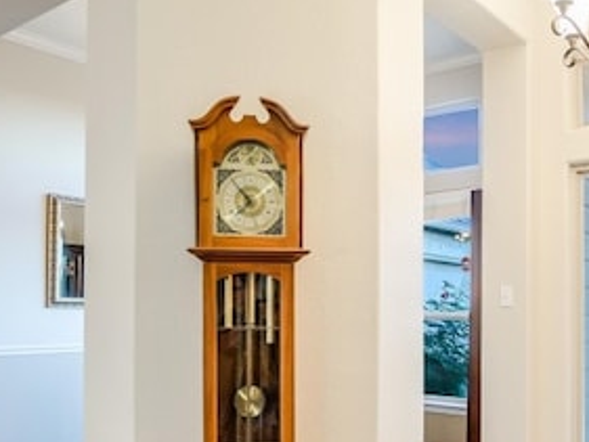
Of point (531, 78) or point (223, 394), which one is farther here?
point (531, 78)

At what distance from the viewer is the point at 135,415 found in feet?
7.56

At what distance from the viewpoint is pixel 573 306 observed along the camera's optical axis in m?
3.44

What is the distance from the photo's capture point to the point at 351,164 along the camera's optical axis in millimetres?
2476

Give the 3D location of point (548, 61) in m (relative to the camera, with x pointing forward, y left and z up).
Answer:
(3.62, -1.39, 0.86)

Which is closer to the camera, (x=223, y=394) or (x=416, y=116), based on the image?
(x=223, y=394)

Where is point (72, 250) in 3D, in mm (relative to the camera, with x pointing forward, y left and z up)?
(5499, 1710, -261)

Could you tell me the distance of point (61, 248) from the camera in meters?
5.42

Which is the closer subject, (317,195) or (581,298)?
(317,195)

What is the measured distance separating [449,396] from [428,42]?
2842mm

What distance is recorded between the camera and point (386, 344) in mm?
2453

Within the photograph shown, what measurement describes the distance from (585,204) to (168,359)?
94.7 inches

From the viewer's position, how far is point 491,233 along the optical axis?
3.62 meters

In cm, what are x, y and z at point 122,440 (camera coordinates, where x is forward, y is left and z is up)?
(234, 59, -77)

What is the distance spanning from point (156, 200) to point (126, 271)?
268 mm

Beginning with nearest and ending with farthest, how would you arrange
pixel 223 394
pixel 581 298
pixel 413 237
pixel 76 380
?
pixel 223 394 → pixel 413 237 → pixel 581 298 → pixel 76 380

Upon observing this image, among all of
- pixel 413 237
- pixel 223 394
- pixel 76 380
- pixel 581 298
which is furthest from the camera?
pixel 76 380

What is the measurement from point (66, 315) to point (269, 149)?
146 inches

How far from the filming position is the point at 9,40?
5241 mm

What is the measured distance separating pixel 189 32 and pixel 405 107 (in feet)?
2.75

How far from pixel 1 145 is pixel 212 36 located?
324cm

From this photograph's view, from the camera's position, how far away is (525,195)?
351 centimetres

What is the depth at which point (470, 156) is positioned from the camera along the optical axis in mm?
5099
